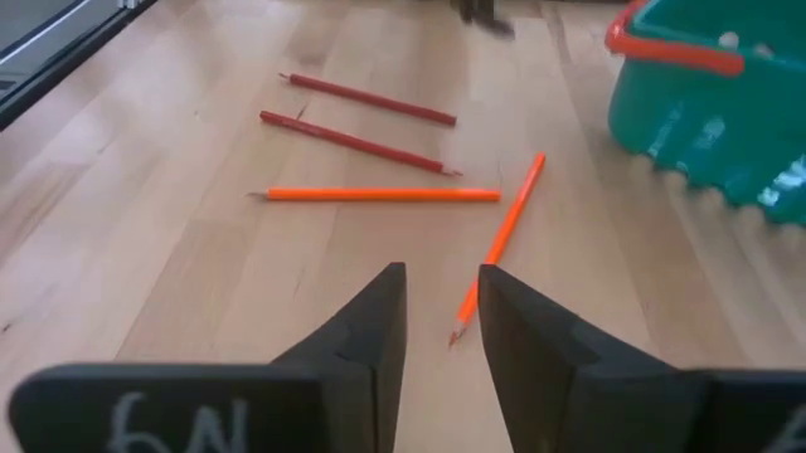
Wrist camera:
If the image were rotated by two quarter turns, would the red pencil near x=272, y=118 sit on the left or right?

Right

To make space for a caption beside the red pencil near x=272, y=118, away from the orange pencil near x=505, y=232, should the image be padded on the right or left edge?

Left

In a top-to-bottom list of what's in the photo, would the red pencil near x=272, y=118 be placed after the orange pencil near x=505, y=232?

No

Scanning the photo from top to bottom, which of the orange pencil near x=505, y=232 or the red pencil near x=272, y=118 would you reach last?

The orange pencil

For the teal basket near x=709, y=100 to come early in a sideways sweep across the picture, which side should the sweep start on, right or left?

Right

